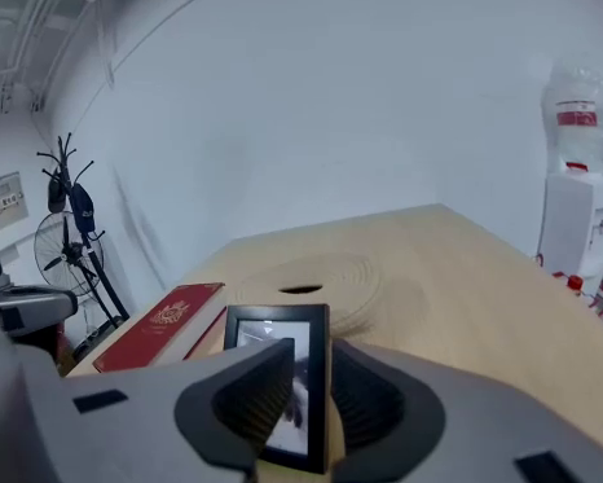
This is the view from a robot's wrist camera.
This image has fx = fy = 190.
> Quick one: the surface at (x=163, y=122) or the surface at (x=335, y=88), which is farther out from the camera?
The surface at (x=163, y=122)
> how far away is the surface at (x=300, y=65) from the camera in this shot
25.2 inches
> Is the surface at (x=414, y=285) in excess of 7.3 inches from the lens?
Yep
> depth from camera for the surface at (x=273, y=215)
36.1 inches
